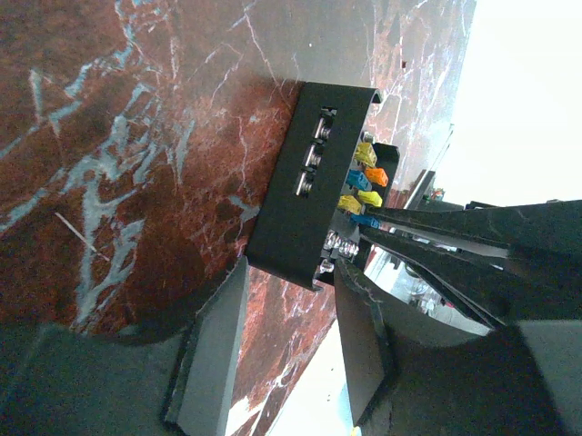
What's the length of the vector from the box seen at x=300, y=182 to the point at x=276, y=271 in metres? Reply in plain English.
The distance of the box seen at x=300, y=182 from the point at x=276, y=271 is about 0.038 meters.

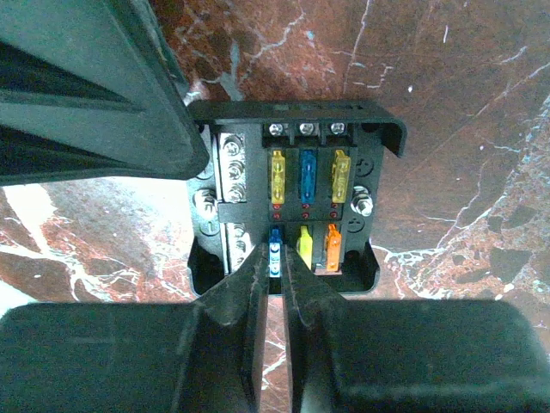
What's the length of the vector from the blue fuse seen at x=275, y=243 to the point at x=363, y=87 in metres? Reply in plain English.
The distance of the blue fuse seen at x=275, y=243 from the point at x=363, y=87 is about 0.077 meters.

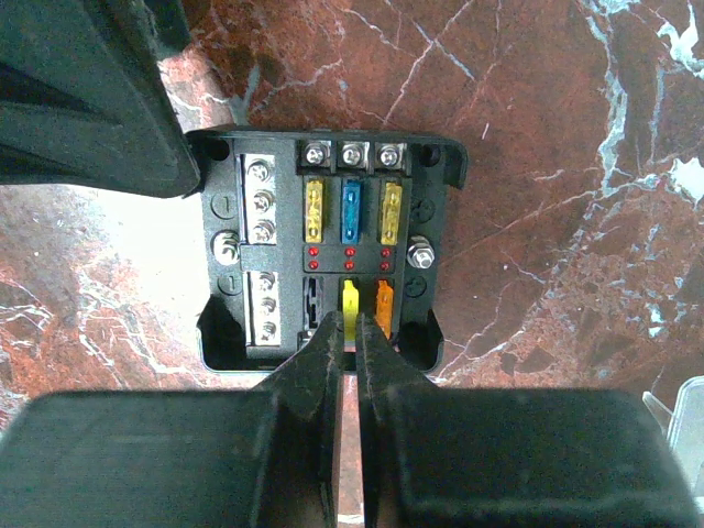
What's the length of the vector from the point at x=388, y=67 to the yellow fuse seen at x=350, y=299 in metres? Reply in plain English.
The distance of the point at x=388, y=67 from the yellow fuse seen at x=350, y=299 is about 0.082 meters.

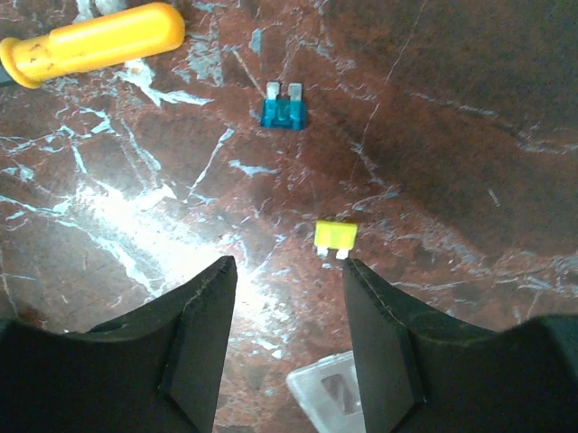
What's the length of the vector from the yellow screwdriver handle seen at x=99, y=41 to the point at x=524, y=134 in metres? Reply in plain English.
The distance of the yellow screwdriver handle seen at x=99, y=41 from the point at x=524, y=134 is about 0.173 meters.

